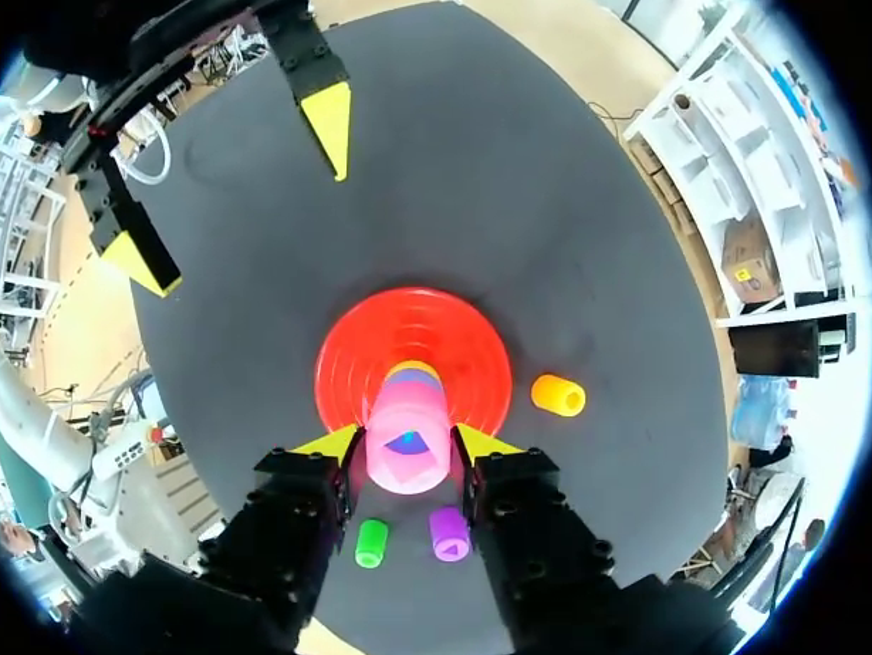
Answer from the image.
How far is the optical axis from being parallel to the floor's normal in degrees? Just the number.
3
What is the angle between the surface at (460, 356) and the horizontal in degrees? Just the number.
3
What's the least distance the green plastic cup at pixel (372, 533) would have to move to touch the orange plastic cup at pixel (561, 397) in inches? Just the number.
7.3
